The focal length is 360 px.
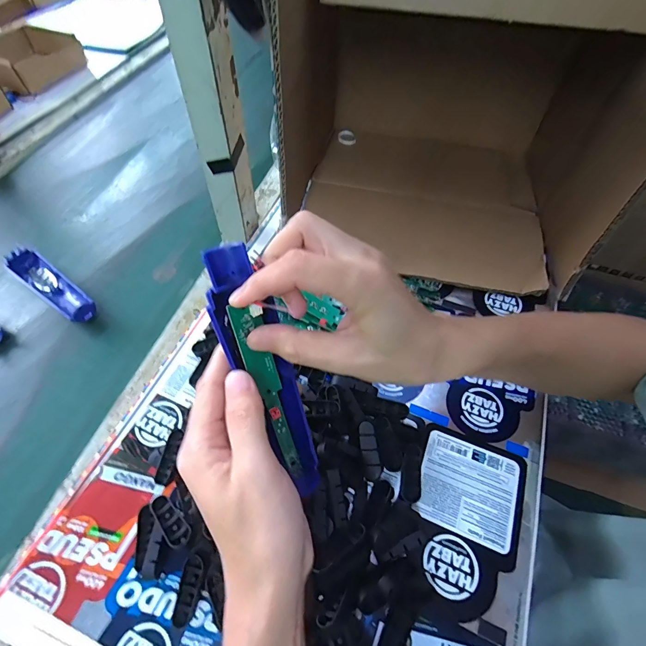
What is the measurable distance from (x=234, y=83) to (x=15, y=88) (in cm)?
62.3

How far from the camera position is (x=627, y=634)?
266mm

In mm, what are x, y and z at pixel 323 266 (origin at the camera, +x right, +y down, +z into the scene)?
(0, -29, 184)

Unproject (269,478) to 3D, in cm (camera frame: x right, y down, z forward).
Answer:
(-2.8, 8.1, 18.7)

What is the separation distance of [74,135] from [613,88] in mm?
829

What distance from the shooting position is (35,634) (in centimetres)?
26.0

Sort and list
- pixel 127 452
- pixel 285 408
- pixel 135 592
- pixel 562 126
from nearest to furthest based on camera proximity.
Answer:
pixel 285 408, pixel 135 592, pixel 127 452, pixel 562 126

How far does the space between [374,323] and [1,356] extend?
17.78 inches

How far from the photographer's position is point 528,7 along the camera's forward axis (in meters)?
0.295

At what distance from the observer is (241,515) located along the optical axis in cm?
18.1

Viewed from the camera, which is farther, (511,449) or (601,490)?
(601,490)

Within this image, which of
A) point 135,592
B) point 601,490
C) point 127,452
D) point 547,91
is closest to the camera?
point 135,592

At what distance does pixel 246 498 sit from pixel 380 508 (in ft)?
0.537

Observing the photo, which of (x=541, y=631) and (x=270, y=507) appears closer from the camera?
(x=270, y=507)

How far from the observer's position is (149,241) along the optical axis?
19.26 inches

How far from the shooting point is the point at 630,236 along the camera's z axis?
77.5 cm

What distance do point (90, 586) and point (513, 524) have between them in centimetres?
34.4

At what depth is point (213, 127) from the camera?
1.175ft

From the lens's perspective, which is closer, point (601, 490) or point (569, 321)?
point (569, 321)

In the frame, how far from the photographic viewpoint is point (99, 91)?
2.407 feet

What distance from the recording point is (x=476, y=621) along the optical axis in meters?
0.271

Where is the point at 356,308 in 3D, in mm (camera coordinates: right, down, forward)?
(18, -8, 194)

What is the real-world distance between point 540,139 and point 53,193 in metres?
0.784
